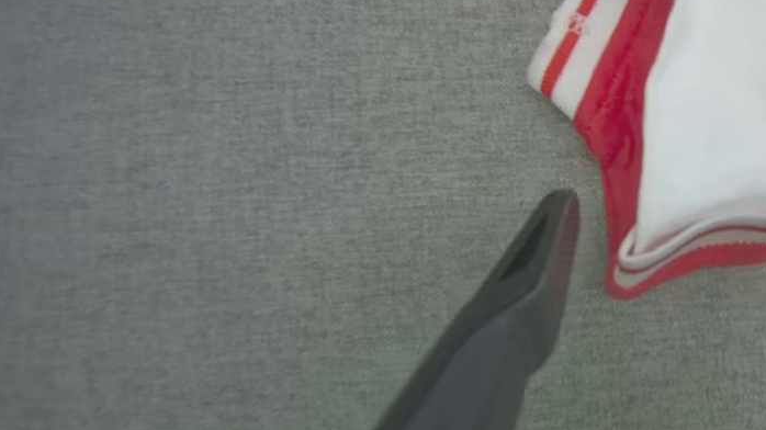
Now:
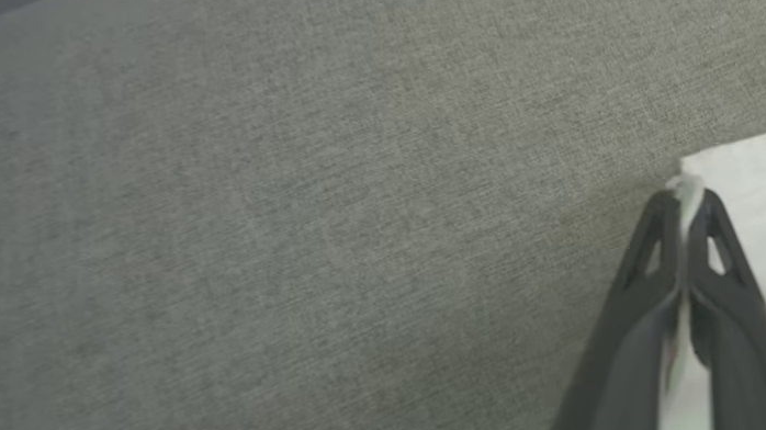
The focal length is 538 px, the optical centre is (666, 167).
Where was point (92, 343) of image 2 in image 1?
out of view
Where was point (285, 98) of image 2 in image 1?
out of view
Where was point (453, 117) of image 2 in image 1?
out of view
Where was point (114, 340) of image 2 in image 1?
out of view
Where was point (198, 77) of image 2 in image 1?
out of view
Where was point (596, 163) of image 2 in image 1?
out of view
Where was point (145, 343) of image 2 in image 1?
out of view
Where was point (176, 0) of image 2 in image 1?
out of view
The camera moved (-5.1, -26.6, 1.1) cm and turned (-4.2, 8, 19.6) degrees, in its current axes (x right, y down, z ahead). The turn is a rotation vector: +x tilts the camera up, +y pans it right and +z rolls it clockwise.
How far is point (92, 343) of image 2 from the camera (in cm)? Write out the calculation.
Same point in image 1: out of view, so can't triangulate
Depth ≈ 13.5 cm
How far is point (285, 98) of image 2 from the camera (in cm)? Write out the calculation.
Same point in image 1: out of view, so can't triangulate
Depth ≈ 16.0 cm
